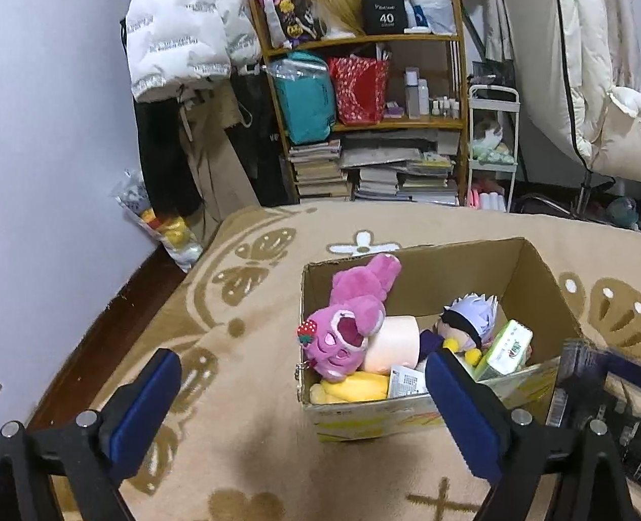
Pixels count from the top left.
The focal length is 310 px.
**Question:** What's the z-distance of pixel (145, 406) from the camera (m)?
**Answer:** Roughly 0.071 m.

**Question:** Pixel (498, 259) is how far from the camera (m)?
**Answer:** Roughly 0.301 m.

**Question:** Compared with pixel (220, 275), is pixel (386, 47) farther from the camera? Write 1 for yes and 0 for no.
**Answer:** 1

